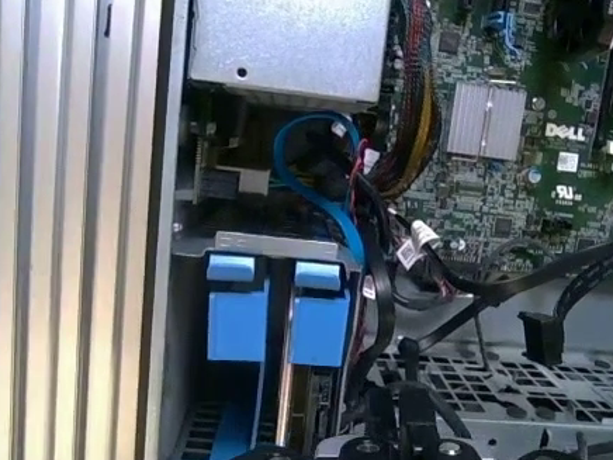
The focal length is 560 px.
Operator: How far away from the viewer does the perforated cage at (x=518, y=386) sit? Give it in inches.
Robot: 12.7 in.
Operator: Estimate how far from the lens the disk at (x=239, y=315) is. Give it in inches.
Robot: 8.1 in.
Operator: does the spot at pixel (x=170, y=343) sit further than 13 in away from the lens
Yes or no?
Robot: No.
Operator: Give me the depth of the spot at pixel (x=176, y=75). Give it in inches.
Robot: 7.0 in.
